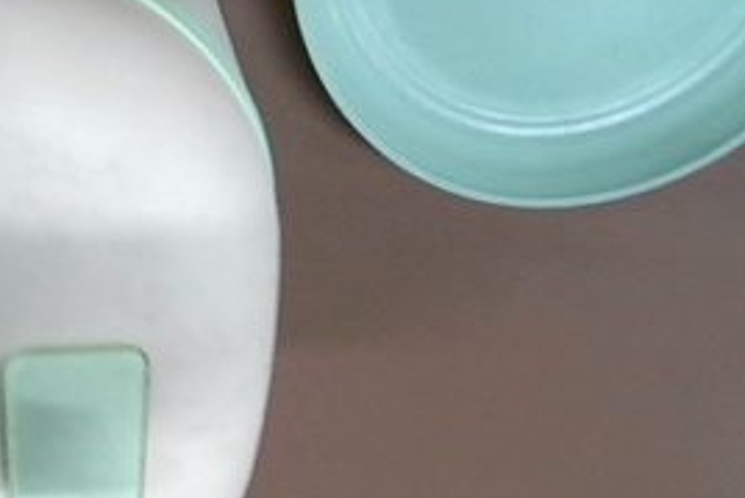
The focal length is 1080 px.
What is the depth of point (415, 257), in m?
0.414
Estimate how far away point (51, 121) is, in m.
0.166
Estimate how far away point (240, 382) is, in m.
0.204
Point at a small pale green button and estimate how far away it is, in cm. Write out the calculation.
Location: (70, 402)
Edges: (4, 436), (145, 436)
Size in the image = 145 - 4 = 141 px
Physical size: about 2.5 cm
Distance = focal length * physical size / size in the image = 1080 * 2.5 / 141 = 19.1 cm
